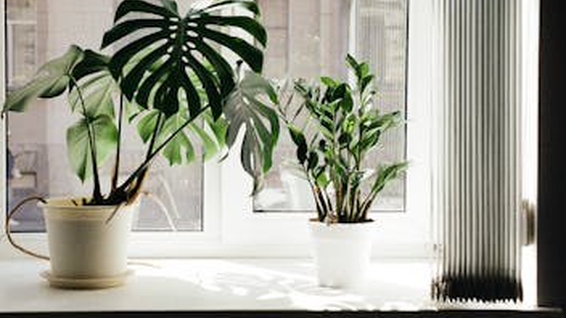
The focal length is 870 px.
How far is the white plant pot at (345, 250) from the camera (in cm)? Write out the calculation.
Edge pixels: (341, 223), (341, 289)
True size ≈ 13.8 cm
Size in the image = 289 − 223 = 66 px
Distance = focal length × true size ÷ size in the image = 870 × 13.8 ÷ 66 = 181.9 cm
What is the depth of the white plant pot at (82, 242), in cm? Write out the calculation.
Edge pixels: (42, 210), (134, 210)
True size ≈ 18.8 cm
Size in the image = 134 − 42 = 92 px
Distance = focal length × true size ÷ size in the image = 870 × 18.8 ÷ 92 = 177.8 cm
